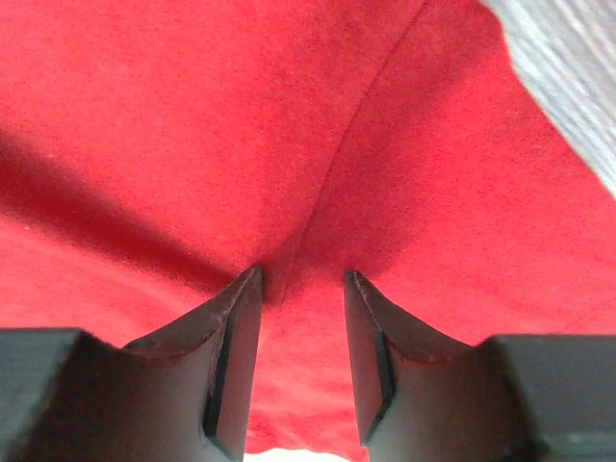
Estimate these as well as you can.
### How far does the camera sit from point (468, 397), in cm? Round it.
4cm

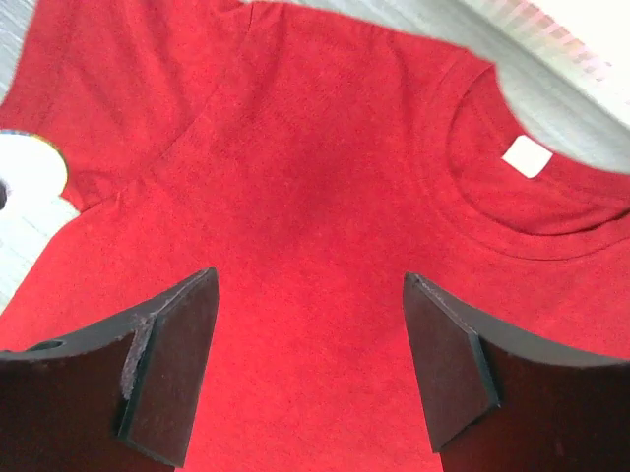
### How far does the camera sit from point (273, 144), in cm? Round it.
29cm

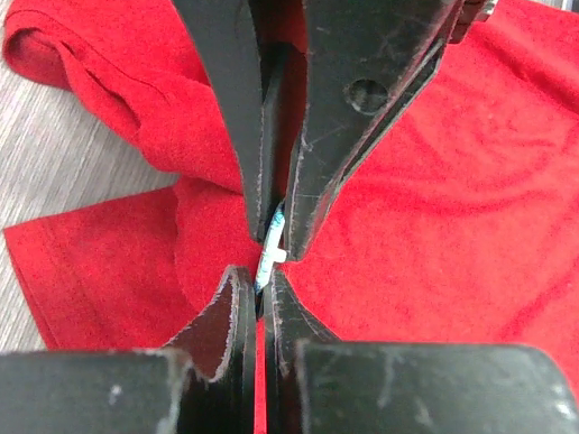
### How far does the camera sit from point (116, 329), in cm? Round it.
25cm

